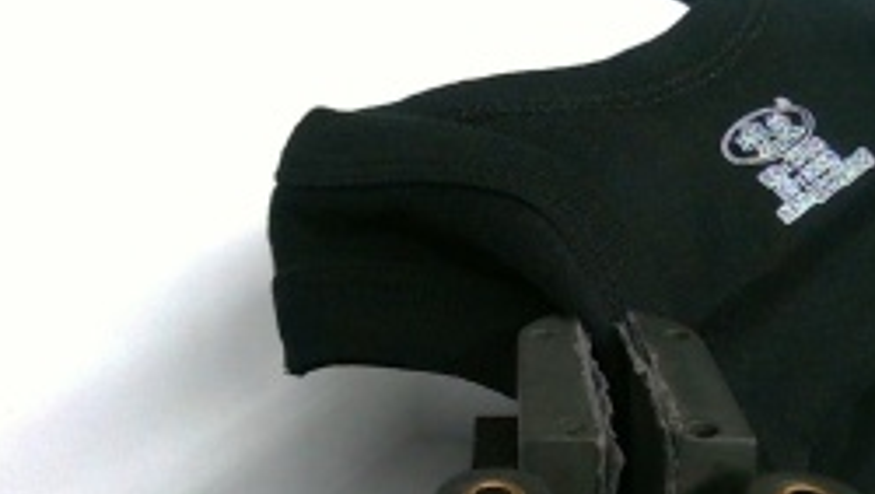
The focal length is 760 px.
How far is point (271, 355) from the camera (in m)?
0.186
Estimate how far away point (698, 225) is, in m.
0.128
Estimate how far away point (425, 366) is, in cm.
12.5
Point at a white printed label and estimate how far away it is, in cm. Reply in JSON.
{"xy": [796, 155], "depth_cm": 14.4}
